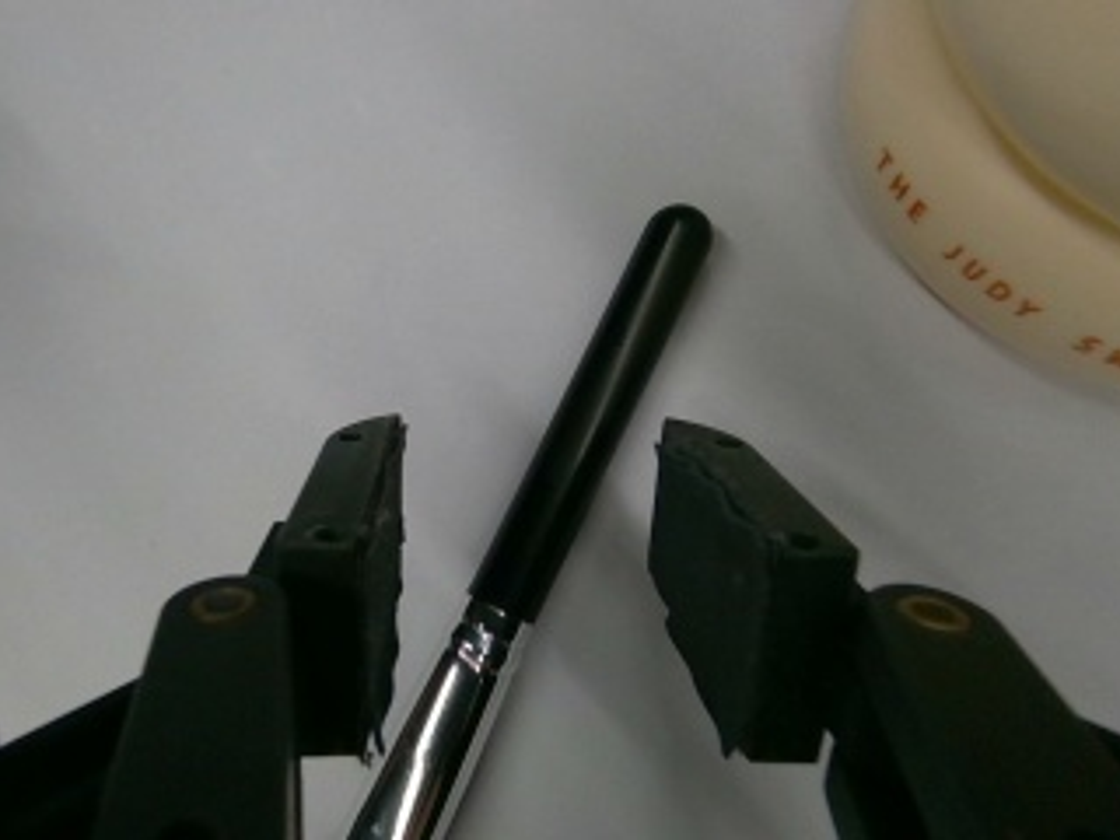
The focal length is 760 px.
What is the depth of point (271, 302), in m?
0.153
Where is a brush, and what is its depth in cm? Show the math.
Position in the image: (582, 421)
Opposite edges: (504, 514), (570, 547)
Size in pixels = sqrt((570 - 504)^2 + (547 - 514)^2) = 74 px
Physical size: about 1.2 cm
Distance from the camera = focal length * physical size / size in pixels = 760 * 1.2 / 74 = 12.3 cm
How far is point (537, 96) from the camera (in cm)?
15.1
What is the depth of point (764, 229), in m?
0.136
